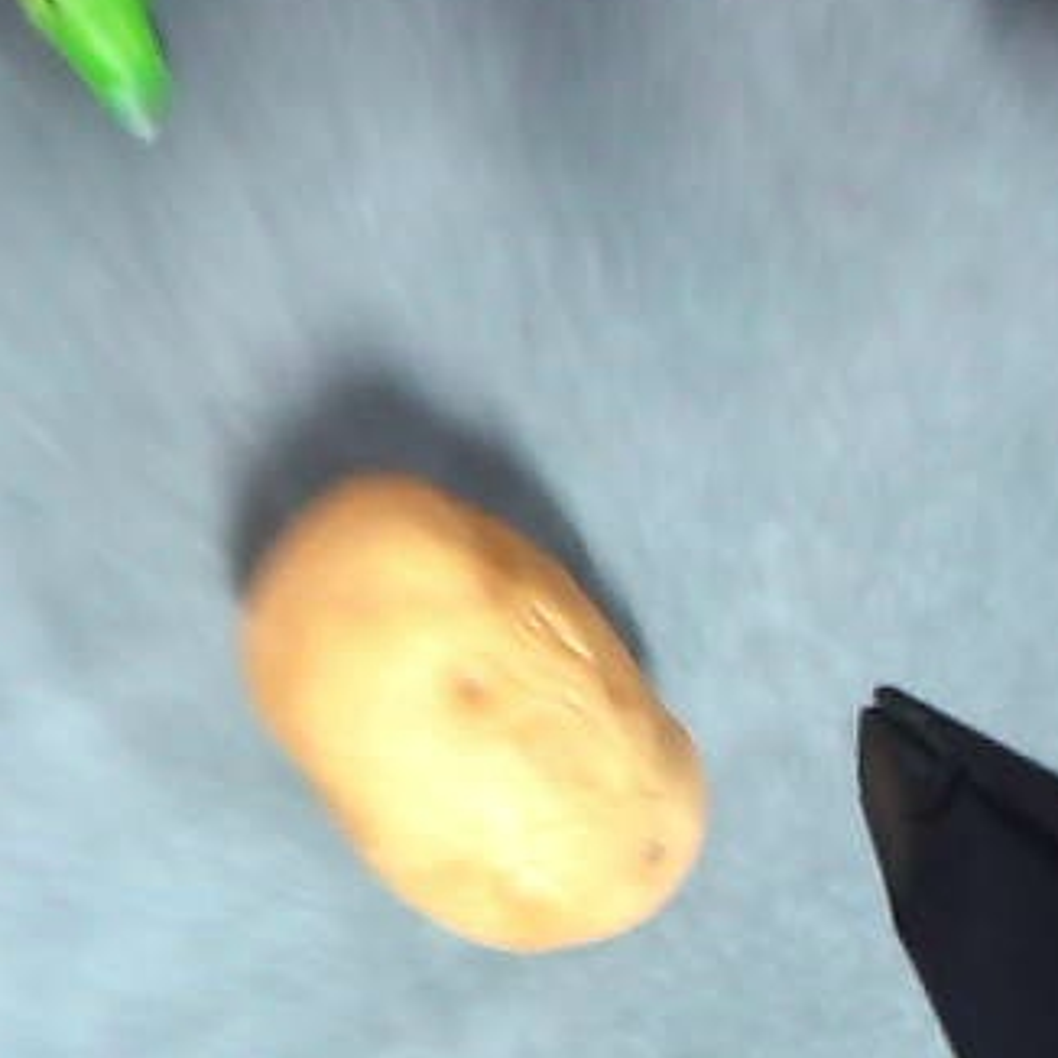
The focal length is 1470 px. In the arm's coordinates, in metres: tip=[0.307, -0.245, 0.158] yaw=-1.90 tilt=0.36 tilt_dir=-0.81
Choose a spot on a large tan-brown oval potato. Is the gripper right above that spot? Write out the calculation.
Large tan-brown oval potato: at (472, 712)
Spot straight below the gripper: (292, 584)
Gap right in the image ≈ 0.027 m
Gap up in the image ≈ -0.020 m
Image right, in the arm's axes = (cos(yaw), sin(yaw)) = (cos(-1.90), sin(-1.90)) = (-0.323, -0.946)
Image up, in the arm's axes = (-sin(yaw), cos(yaw)) = (0.946, -0.323)
Move = gap right × image right + gap up × image up = 0.027 × (-0.323, -0.946) + (-0.020) × (0.946, -0.323) = (-0.028, -0.019) m
Goal = tip + move = (0.307, -0.245) + (-0.028, -0.019) = (0.279, -0.264) m
Distance to move = √((-0.028)² + (-0.019)²) = 0.034 m
Lined up (within 0.02 m)? 0.034 ≥ 0.02, so no
